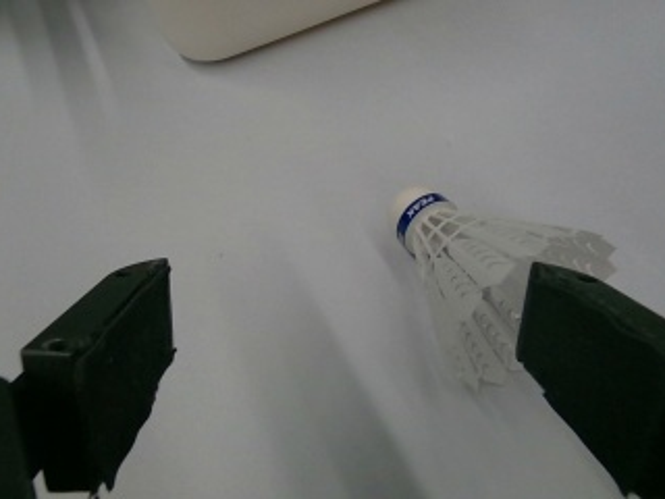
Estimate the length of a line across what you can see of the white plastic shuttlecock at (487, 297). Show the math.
Physical size ≈ 5.9 cm
Opposite edges: (465, 381), (508, 220)
Apparent size = √((508 - 465)² + (381 - 220)²) = 167 px
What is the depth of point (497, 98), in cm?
24.2
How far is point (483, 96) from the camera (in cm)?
24.4
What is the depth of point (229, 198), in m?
0.224
